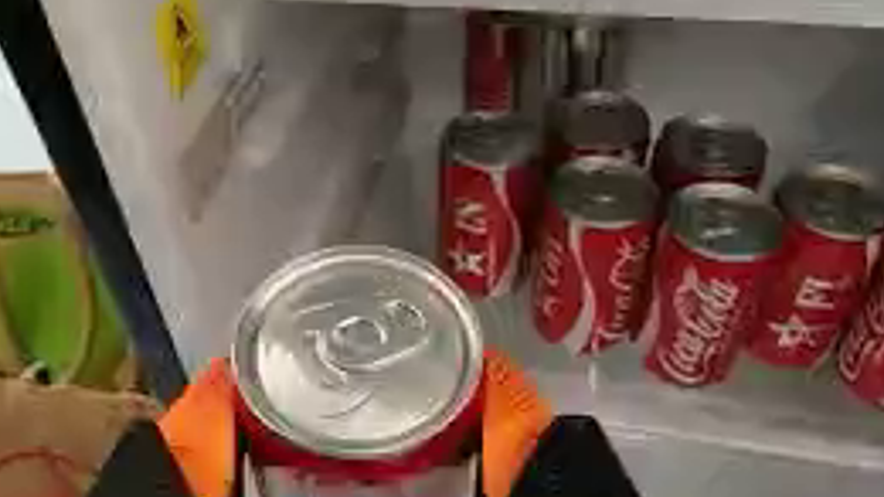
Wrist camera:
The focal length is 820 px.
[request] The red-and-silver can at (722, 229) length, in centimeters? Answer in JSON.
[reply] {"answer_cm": 10.9}
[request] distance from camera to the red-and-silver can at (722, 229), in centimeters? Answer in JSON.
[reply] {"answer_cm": 38.2}
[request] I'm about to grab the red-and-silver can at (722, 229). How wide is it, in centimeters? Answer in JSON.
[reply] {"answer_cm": 4.9}
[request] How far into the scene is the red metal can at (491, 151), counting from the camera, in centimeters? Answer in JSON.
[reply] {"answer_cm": 43.0}
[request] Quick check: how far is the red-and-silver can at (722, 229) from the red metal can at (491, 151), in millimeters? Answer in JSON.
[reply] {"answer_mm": 119}
